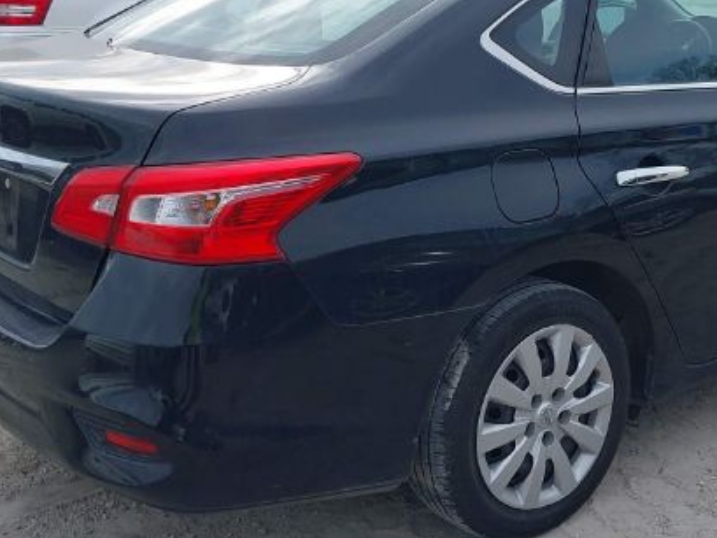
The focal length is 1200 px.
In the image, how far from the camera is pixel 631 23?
3421 mm

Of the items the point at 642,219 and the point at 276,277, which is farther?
the point at 642,219

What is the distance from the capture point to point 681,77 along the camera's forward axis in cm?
347

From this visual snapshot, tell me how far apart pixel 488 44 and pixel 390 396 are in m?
0.95

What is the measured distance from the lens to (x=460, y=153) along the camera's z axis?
2941 millimetres

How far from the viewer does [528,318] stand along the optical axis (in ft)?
10.1

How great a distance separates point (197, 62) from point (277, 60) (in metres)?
0.28

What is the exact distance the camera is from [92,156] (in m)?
2.82

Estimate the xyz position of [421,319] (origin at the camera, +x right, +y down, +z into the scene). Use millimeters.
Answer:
(153, 122, 2899)

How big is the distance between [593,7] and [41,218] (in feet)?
5.17

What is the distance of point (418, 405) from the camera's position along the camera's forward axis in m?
2.98

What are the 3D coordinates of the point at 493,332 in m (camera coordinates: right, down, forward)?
(0.34, 0.16, 3.02)

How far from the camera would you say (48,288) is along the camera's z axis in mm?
2954

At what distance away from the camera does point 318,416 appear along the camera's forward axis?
284 centimetres

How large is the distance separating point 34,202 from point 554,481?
1.54m

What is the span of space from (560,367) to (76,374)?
48.5 inches

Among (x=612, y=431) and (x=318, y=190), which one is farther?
(x=612, y=431)

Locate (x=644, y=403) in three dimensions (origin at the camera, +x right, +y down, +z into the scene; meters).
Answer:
(0.86, 0.41, 3.56)

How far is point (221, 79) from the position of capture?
3.02m

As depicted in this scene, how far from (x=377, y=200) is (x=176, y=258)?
1.56 feet

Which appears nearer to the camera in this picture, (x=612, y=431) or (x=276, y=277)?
(x=276, y=277)
